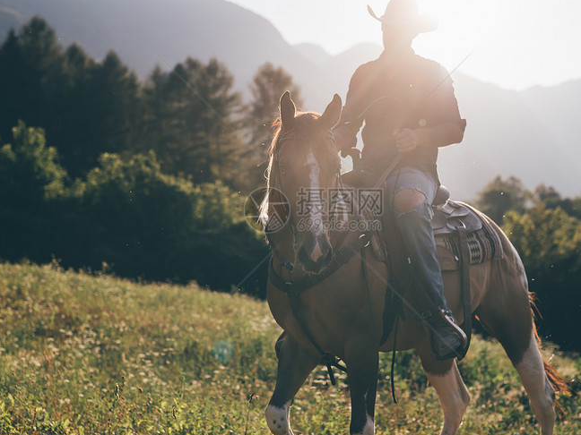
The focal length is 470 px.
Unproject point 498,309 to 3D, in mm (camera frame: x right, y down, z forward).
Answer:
(1996, 879, 4375)

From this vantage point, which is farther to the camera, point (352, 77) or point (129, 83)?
point (129, 83)

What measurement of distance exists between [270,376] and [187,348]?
1.67 metres

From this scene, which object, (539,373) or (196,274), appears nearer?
(539,373)

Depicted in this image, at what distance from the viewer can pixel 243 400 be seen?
20.8ft

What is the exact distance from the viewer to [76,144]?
37.4 m

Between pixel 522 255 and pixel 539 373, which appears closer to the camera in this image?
pixel 539 373

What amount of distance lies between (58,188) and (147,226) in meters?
6.44

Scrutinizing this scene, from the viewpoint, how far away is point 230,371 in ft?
25.1

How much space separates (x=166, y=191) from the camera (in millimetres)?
28252

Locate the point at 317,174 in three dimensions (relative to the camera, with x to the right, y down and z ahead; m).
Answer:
(0.17, -0.26, 2.80)

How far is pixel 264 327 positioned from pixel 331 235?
735 cm

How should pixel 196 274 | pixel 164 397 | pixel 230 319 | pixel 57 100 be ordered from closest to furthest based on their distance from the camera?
pixel 164 397, pixel 230 319, pixel 196 274, pixel 57 100

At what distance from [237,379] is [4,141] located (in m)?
33.0

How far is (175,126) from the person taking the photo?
3855cm

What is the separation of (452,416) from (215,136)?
3566cm

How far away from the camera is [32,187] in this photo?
93.8 feet

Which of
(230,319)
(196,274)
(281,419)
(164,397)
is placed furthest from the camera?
(196,274)

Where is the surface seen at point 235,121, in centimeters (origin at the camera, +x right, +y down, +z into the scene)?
(-441, -779, 3776)

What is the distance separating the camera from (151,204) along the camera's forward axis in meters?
28.0

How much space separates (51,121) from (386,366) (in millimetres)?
36633

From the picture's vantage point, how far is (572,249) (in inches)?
1072

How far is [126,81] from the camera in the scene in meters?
40.4
